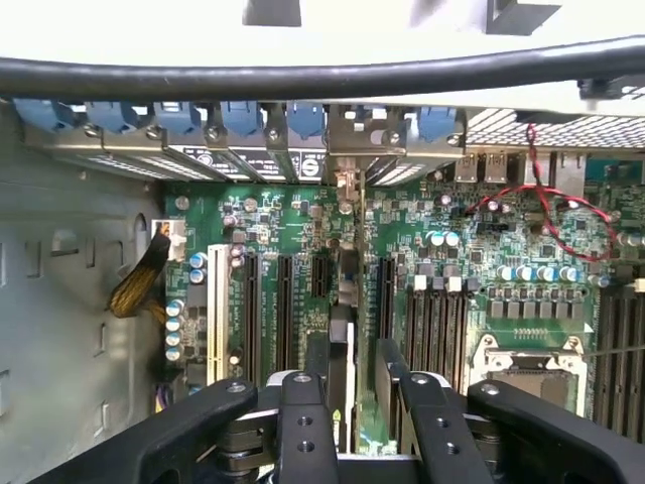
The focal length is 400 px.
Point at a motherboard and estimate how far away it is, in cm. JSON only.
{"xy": [478, 296], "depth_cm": 24.9}
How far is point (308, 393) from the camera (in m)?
0.100
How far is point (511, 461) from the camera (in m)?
0.095
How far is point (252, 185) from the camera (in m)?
0.245
